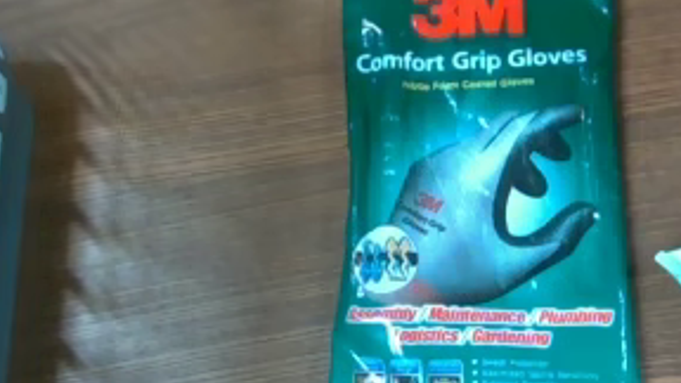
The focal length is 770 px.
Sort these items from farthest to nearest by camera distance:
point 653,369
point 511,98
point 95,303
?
point 95,303 → point 511,98 → point 653,369

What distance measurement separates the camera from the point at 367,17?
1.306 feet

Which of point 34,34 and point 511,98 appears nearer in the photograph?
point 511,98

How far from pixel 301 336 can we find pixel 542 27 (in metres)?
0.19

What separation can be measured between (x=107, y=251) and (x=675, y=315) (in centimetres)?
28.1

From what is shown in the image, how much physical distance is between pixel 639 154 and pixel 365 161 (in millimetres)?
132

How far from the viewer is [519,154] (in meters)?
0.36

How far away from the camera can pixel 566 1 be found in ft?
1.26

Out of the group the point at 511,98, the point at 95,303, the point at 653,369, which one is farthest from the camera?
the point at 95,303

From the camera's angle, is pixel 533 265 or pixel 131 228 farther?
pixel 131 228

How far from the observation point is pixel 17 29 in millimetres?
461

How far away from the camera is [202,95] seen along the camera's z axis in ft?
1.39

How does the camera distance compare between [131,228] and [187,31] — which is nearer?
[131,228]

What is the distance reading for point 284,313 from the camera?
0.38 metres

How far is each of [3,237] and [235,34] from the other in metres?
0.16

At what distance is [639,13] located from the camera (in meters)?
0.39

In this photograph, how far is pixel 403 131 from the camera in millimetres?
376

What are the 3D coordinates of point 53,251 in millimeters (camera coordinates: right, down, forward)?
(-154, 32, 411)

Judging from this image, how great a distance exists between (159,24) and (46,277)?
15.5 cm

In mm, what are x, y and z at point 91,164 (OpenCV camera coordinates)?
(-137, -15, 423)

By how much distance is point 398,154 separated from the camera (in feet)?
1.22

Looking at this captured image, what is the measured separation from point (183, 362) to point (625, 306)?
21.0cm

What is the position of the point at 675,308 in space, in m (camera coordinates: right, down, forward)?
(0.151, 0.053, 0.343)
